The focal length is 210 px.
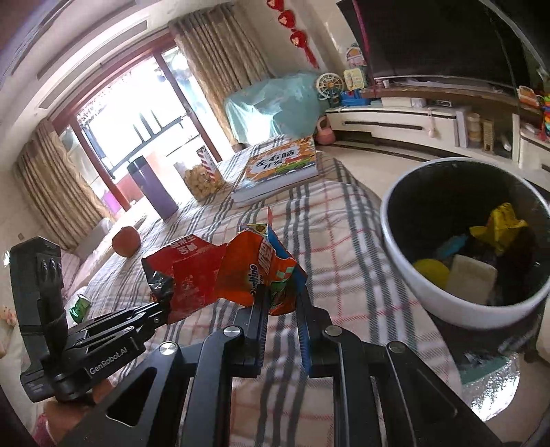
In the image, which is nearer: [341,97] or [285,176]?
[285,176]

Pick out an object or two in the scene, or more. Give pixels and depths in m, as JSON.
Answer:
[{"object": "white trash bin", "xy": [398, 254], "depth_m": 0.135}, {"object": "apple", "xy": [127, 239], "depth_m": 0.471}]

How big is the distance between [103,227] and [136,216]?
822mm

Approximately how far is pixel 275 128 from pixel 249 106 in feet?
1.589

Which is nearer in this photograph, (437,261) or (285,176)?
(437,261)

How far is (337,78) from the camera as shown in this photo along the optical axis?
1.390 meters

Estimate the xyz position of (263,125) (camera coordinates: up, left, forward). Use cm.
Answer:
(97.9, 14.4, 169.3)

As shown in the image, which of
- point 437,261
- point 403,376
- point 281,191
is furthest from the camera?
point 281,191

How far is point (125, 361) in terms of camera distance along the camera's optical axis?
0.276 feet

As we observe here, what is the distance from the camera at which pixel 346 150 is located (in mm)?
1543

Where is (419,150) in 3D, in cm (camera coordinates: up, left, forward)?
(55.8, -91.4, 107.2)

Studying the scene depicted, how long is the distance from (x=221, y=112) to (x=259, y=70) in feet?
2.579

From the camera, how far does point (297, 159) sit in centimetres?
36.3

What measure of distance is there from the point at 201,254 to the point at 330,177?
239 mm

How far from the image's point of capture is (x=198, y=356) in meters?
0.066

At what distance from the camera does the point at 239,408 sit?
4.83 inches

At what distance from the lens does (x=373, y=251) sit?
0.161 meters

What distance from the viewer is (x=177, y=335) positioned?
20.8 centimetres
